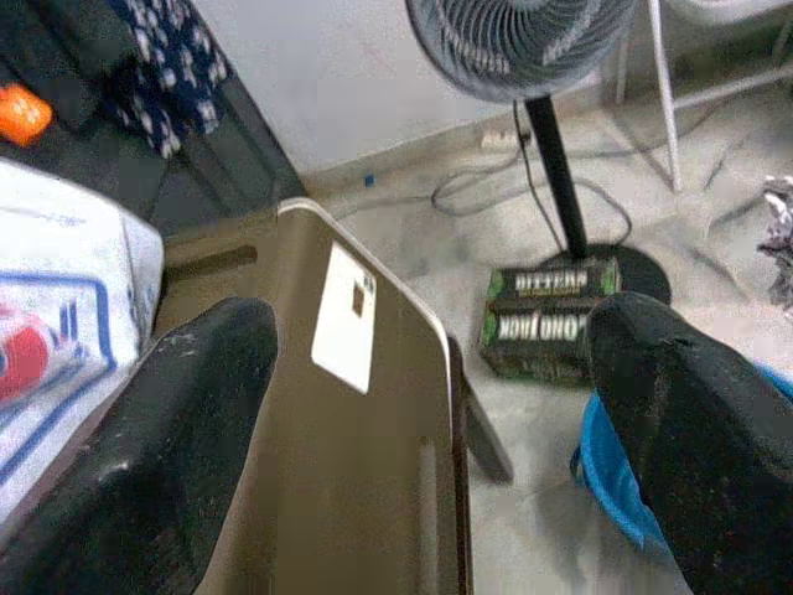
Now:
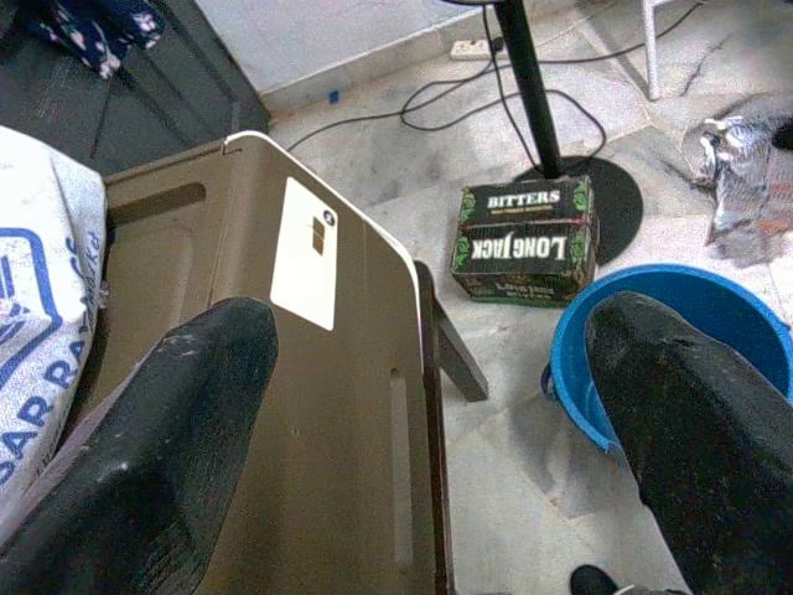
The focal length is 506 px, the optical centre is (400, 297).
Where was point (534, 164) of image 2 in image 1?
[561, 249]
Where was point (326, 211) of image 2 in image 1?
[366, 277]
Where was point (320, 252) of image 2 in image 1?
[359, 315]
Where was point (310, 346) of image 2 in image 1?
[345, 407]
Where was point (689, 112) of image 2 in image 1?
[713, 203]
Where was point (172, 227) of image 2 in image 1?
[222, 286]
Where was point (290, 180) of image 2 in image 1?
[335, 247]
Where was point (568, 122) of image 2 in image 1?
[594, 209]
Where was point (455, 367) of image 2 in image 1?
[481, 447]
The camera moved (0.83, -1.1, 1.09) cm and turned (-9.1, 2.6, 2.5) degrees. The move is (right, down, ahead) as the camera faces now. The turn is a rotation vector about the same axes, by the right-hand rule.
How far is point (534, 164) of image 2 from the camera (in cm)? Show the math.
Same point in image 1: (561, 249)
Lens distortion: small
Corrected for the turn = (561, 249) rotated by (9.1, -2.6, -2.5) degrees = (536, 160)
Parallax in y = 160 − 164 = -4 px, too small to triangulate
Estimated depth ≈ 108.1 cm
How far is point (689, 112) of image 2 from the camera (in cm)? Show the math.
Same point in image 1: (713, 203)
Lens distortion: small
Corrected for the turn = (713, 203) rotated by (9.1, -2.6, -2.5) degrees = (689, 107)
Parallax in y = 107 − 112 = -5 px, too small to triangulate
Estimated depth ≈ 101.7 cm
